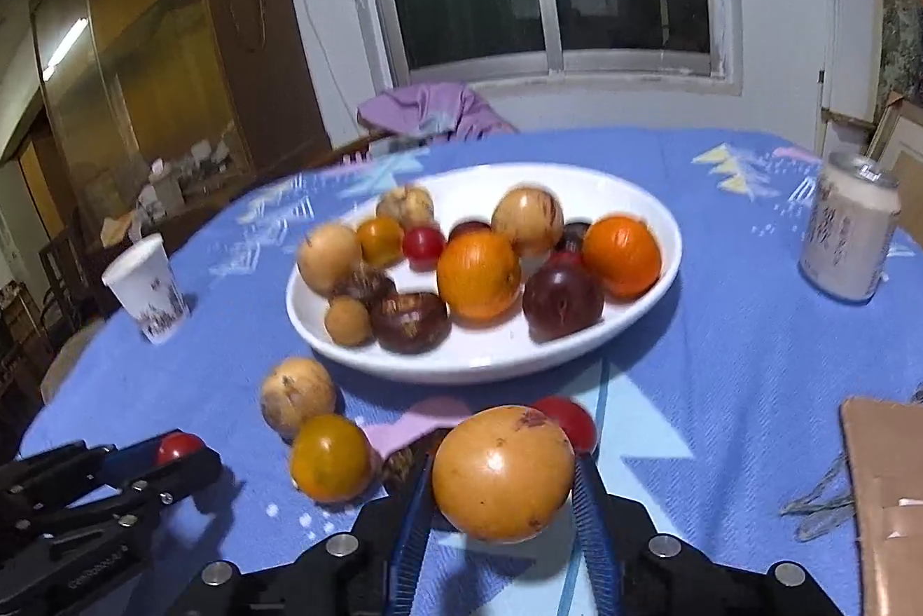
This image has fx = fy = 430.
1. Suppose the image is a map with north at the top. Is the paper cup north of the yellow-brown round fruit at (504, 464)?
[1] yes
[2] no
1
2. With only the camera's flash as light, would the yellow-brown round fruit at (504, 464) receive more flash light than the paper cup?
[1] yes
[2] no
1
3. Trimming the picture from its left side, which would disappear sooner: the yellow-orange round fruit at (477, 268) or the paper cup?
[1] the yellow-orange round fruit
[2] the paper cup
2
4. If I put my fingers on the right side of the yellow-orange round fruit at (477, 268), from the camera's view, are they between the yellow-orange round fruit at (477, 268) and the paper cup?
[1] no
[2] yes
1
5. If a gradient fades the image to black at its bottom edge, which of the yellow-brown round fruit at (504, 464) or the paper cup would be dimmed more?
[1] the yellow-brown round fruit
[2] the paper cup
1
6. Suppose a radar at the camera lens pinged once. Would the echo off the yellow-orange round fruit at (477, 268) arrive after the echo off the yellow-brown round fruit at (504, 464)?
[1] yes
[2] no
1
